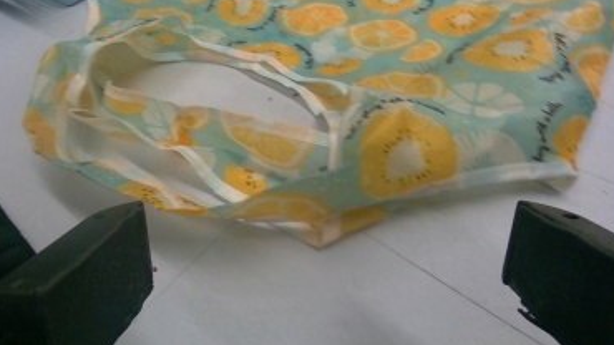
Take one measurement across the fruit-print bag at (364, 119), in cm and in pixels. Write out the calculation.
Physical size ≈ 29.2 cm
Opposite edges: (25, 119), (588, 119)
Apparent size = 588 - 25 = 563 px
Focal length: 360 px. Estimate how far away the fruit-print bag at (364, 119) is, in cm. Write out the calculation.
Depth = focal length · physical size / apparent size = 360 · 29.2 / 563 = 18.7 cm
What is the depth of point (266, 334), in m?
0.145
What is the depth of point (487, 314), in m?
0.138
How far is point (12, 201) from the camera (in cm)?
20.4
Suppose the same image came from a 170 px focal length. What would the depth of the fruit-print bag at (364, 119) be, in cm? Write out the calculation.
Depth = focal length · physical size / apparent size = 170 · 29.2 / 563 = 8.8 cm
